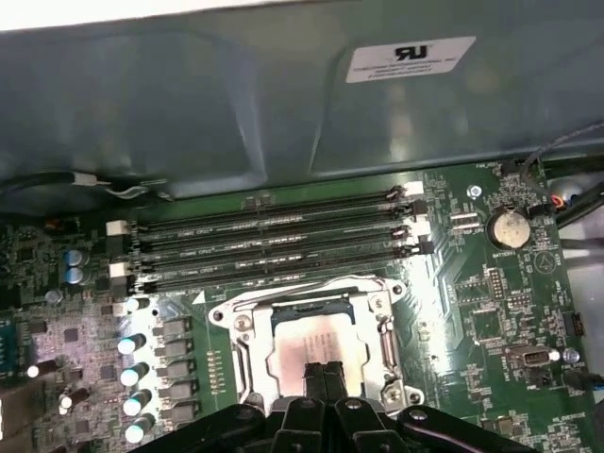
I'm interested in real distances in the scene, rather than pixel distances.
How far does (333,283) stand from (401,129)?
8.6 centimetres

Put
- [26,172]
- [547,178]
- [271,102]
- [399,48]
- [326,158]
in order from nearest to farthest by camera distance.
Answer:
[399,48] → [271,102] → [26,172] → [326,158] → [547,178]

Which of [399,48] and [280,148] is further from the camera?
[280,148]

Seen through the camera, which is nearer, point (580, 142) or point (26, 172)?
point (26, 172)

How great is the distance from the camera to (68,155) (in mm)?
132

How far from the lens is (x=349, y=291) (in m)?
0.19

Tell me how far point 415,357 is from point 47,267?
0.650ft

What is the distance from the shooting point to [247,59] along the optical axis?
0.09m

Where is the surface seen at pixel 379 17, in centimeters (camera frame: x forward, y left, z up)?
(7.8, -1.7, 4.5)

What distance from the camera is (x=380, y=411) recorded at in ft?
0.35

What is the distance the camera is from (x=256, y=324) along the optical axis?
189 millimetres

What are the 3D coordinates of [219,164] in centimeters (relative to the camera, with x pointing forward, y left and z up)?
(16.4, 3.6, 2.9)

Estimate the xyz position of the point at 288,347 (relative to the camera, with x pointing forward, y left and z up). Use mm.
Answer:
(187, 6, -58)

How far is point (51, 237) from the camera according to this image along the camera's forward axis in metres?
0.20

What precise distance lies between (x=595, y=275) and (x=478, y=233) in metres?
0.08

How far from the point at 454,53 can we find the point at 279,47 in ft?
0.15

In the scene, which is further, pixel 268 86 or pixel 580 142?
pixel 580 142

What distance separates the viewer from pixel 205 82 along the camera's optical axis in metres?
0.10

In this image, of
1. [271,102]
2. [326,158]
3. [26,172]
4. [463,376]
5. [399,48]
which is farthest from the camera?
[463,376]

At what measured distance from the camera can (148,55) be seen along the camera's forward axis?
8.2 centimetres

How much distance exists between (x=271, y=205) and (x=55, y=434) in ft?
0.52

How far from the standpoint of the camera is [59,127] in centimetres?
11.1

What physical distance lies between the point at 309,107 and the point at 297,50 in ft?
0.10
